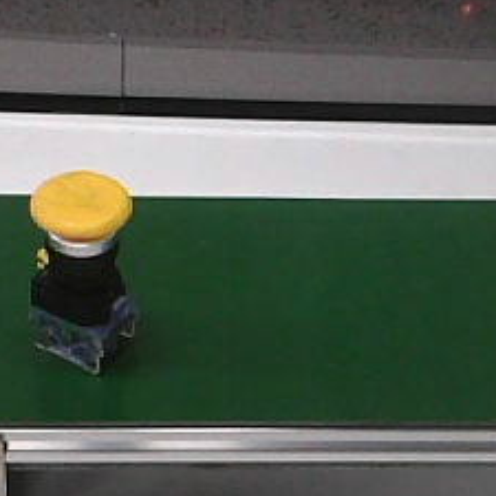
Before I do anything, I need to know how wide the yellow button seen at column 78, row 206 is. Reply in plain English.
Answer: My estimate is 37 millimeters.
